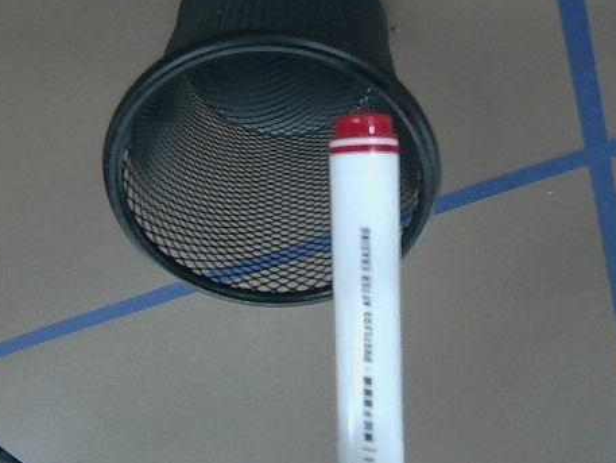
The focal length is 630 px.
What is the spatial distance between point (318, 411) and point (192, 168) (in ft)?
0.76

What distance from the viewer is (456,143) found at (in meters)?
0.28

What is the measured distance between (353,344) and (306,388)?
0.912 feet

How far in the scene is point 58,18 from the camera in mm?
245

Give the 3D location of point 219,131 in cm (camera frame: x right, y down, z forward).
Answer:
(-3.7, -4.1, 25.7)

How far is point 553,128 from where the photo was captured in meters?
0.27

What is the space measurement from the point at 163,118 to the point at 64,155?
9.8cm

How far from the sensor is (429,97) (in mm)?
265

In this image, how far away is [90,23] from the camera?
0.25 metres

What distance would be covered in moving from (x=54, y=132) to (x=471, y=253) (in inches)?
8.18

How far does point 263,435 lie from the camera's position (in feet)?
1.39

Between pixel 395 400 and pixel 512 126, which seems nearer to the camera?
pixel 395 400

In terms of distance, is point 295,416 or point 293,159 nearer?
point 293,159

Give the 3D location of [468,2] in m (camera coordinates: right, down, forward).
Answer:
(0.062, -0.089, 0.238)

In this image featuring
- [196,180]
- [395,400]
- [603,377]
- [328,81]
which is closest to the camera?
[395,400]

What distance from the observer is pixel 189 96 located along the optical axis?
249 mm

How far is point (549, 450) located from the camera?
1.427 ft

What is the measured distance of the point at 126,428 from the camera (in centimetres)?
41.9

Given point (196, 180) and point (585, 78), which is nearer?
point (196, 180)

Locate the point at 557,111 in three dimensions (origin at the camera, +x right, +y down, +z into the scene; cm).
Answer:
(10.9, -5.2, 26.8)

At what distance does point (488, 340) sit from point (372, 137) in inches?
10.81

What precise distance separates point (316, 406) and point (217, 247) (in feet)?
0.73

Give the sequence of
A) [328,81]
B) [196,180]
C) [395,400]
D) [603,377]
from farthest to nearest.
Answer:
[603,377] → [328,81] → [196,180] → [395,400]
